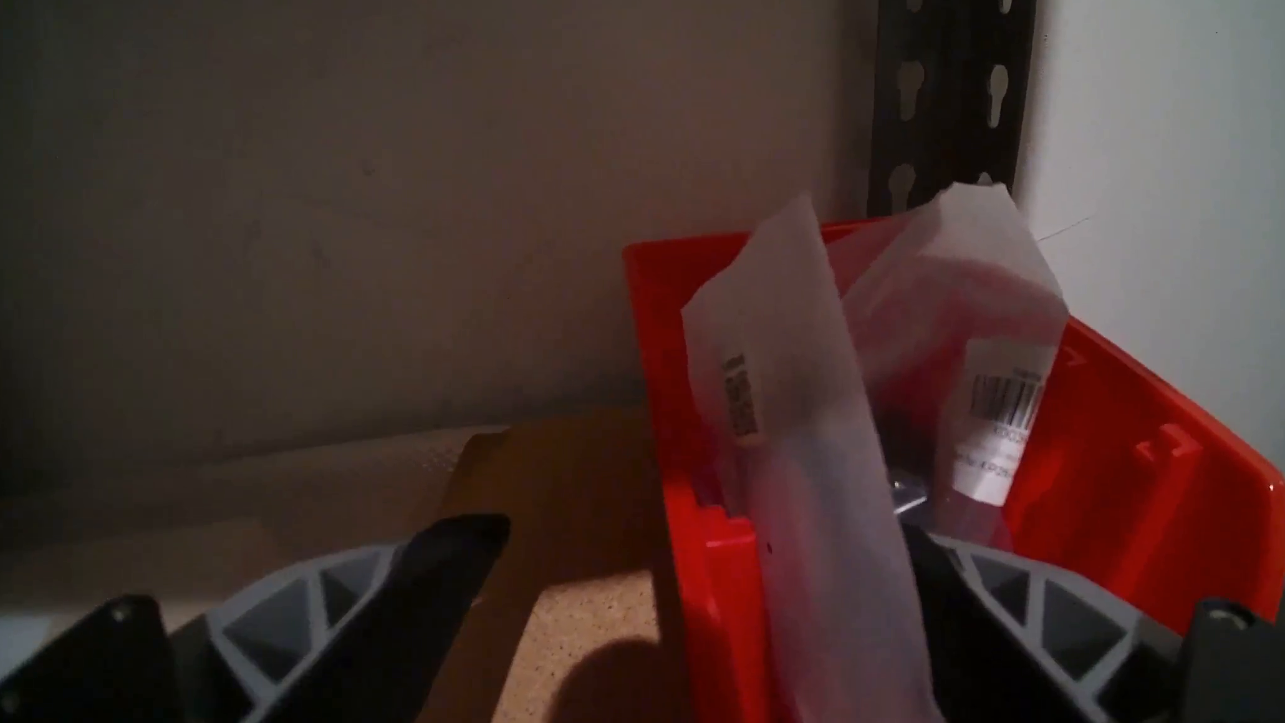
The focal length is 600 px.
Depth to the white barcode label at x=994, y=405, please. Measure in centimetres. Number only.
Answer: 11.4
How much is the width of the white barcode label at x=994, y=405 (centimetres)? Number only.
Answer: 1.6
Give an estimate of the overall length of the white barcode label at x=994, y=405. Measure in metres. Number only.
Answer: 0.032
